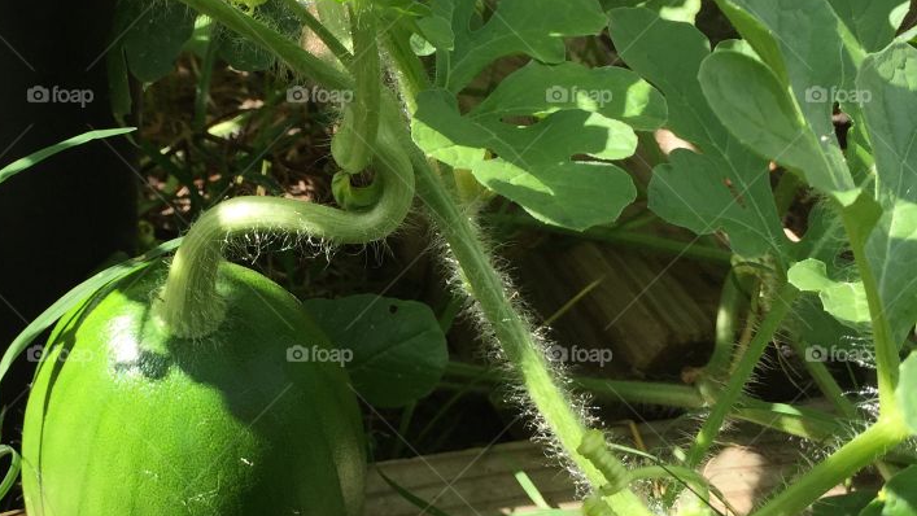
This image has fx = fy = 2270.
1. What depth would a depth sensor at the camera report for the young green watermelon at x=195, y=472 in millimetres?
Roughly 614 millimeters.
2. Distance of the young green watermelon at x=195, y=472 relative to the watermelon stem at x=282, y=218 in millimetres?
~90 millimeters
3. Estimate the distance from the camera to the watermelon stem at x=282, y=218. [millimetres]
560 millimeters or so.
